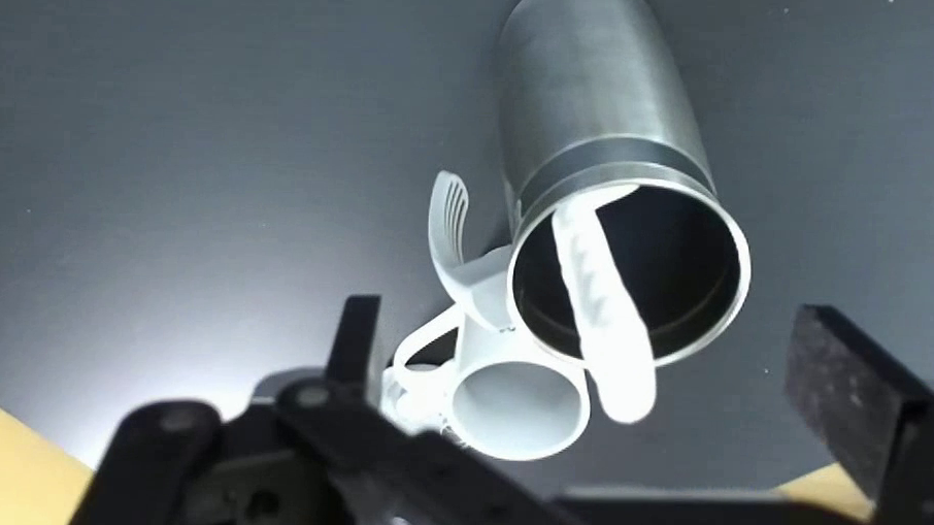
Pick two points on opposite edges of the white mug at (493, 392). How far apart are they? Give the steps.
Physical span ≈ 13.5 cm
Opposite edges: (394, 352), (583, 429)
Span in pixels = sqrt((583 - 394)^2 + (429 - 352)^2) = 204 px
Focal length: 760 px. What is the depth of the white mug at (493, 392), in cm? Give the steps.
Depth = focal length * physical span / span in pixels = 760 * 13.5 / 204 = 50.3 cm
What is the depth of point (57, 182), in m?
0.544
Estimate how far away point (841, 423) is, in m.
0.139
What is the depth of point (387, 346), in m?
0.606
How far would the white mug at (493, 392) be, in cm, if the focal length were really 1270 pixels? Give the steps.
Depth = focal length * physical span / span in pixels = 1270 * 13.5 / 204 = 84.0 cm
